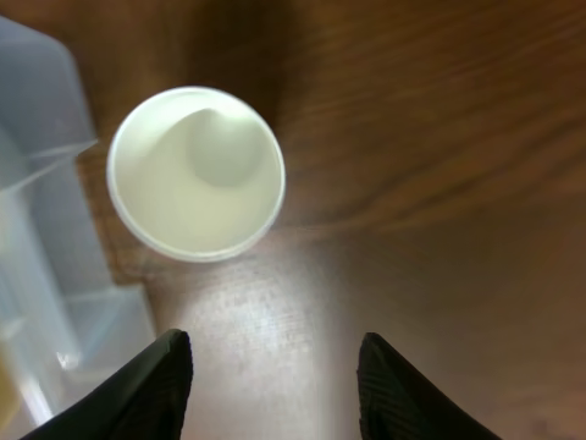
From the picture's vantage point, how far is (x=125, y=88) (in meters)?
0.233

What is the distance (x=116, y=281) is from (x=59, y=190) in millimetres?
73

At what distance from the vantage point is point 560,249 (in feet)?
0.885

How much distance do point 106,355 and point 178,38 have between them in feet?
0.759

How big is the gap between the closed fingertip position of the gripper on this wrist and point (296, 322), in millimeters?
195

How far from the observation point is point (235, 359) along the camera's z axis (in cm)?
29.6

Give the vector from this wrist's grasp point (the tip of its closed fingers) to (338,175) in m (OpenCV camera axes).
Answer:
(0.034, -0.063, 0.157)

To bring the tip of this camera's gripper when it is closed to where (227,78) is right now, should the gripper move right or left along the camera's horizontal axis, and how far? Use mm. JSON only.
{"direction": "left", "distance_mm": 33}

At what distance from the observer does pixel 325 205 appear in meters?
0.258

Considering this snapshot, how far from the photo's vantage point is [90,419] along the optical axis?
0.060 metres

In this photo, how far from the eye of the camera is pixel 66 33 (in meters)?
0.223

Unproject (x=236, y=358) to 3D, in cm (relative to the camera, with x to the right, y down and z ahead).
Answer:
(-4.3, 10.4, 29.6)

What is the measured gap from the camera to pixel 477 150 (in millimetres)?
248

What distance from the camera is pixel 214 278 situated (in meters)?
0.274

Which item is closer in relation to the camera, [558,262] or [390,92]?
[390,92]

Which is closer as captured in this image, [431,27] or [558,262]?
[431,27]

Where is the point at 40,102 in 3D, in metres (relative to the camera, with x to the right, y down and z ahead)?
(-0.153, -0.072, 0.230)

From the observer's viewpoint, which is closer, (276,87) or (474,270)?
(276,87)

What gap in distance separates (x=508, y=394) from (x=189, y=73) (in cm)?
32.1

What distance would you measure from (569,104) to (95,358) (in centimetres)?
36.2

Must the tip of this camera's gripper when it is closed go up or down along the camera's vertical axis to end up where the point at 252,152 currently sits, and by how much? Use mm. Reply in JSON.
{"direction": "up", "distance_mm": 76}

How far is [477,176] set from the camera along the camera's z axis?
0.253 metres

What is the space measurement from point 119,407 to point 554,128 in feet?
0.896

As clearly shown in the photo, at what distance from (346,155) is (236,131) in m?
0.069

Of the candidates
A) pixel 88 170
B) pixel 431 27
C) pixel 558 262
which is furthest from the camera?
pixel 558 262

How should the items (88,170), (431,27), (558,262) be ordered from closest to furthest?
(431,27), (88,170), (558,262)

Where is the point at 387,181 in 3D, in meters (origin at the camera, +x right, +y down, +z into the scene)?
(0.059, -0.024, 0.253)
